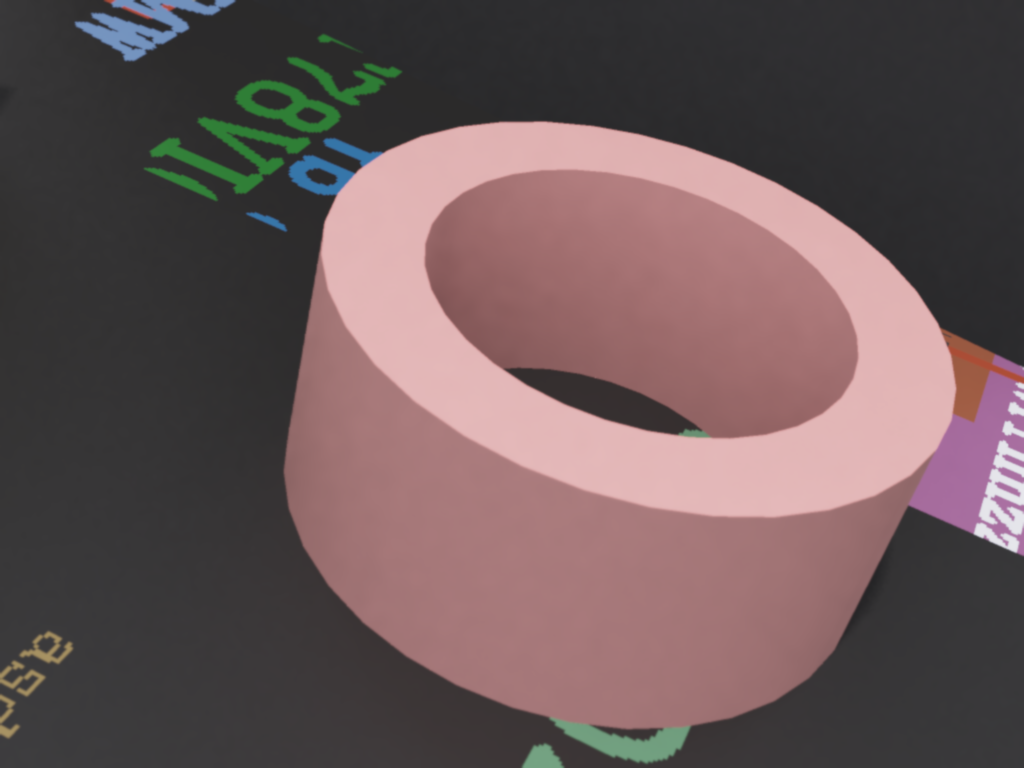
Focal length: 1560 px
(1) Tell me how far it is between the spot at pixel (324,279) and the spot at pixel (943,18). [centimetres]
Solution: 16.3
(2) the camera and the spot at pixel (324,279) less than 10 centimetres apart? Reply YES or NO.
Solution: NO.
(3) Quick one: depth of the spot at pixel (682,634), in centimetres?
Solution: 23.9
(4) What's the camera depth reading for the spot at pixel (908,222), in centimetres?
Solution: 36.2
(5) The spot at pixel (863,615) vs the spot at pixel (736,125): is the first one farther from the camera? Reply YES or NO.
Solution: NO.
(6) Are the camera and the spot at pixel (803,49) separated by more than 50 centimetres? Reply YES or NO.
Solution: NO.
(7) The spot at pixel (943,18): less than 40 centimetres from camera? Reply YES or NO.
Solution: YES.
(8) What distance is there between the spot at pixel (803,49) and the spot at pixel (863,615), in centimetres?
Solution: 13.7
